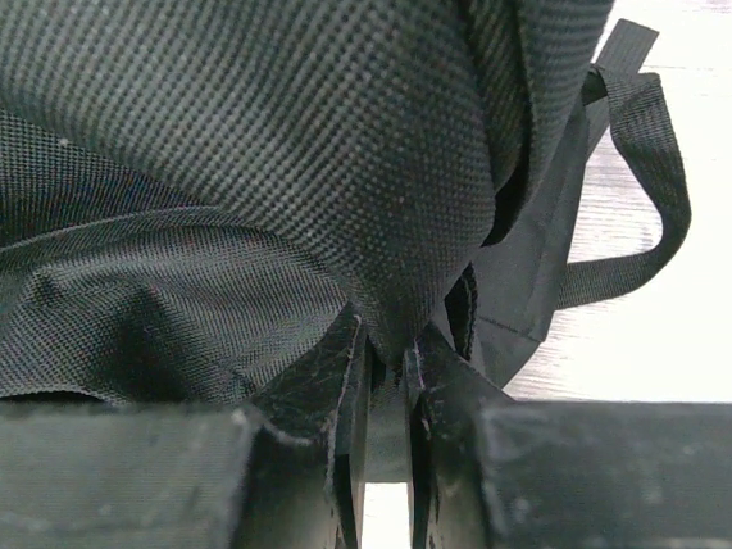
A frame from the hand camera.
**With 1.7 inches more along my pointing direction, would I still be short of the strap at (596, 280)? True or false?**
True

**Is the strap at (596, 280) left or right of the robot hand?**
Right

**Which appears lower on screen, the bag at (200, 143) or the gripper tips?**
The gripper tips

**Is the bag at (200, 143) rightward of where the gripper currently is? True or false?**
False

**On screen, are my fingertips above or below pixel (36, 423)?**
Above

